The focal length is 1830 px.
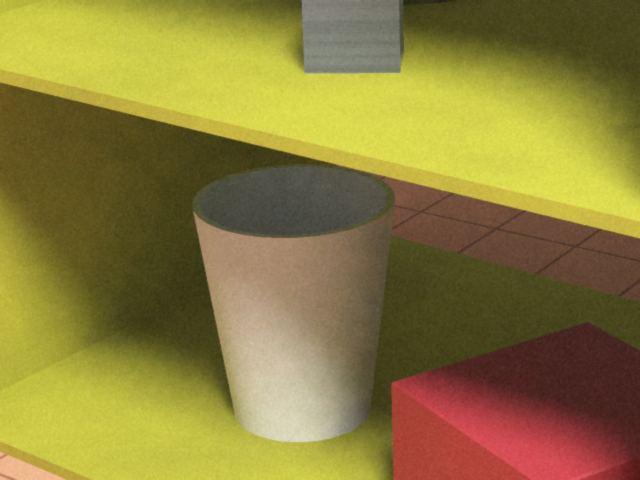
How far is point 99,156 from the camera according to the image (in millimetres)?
789

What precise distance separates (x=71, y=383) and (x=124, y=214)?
8.1 cm

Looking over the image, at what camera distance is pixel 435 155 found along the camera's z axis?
21.96 inches

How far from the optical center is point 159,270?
2.741 ft

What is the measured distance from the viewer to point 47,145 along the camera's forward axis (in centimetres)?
76.3

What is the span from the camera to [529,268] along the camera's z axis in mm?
885

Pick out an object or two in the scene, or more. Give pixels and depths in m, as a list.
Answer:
- cup (297, 293): 0.688 m

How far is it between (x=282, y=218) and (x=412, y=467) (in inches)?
5.56

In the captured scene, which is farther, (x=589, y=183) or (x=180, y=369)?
(x=180, y=369)

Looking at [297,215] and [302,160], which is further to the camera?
[302,160]

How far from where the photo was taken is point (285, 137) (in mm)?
578

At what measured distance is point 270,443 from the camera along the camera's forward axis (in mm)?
722

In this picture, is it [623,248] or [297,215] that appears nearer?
[297,215]

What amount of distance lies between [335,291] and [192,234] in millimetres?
171

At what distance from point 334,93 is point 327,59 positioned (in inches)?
0.92

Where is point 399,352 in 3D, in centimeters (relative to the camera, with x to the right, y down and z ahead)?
(3.4, 4.9, 79.3)

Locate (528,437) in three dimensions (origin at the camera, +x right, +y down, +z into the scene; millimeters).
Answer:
(70, 66, 612)

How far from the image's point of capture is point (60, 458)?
0.717 metres
